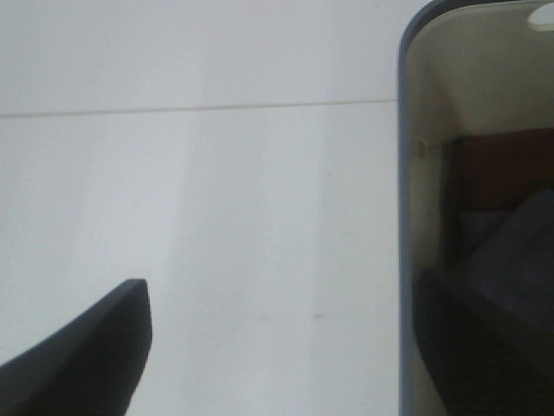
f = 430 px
State the distance between the gripper fingertips and the folded grey-blue towel at 510,250. (in centimeters) Digits only.
30.9
The brown cloth at 501,168 is on the left or the right of the end effector?
right
58 centimeters forward along the gripper axis — would that still leave it short of the brown cloth at 501,168? Answer yes or no.
no
